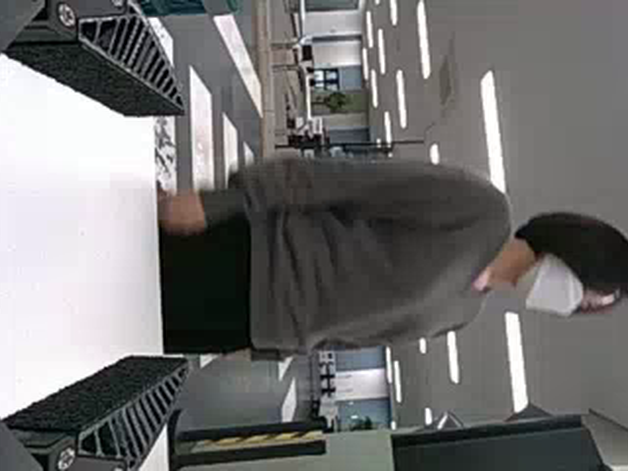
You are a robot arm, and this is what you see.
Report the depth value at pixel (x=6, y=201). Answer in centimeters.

37.1cm

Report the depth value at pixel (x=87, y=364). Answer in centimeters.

46.3cm

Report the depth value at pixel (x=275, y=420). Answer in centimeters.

593.7cm

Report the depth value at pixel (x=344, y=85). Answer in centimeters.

831.8cm

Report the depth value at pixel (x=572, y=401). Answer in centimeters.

301.9cm

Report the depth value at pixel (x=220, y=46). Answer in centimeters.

430.6cm

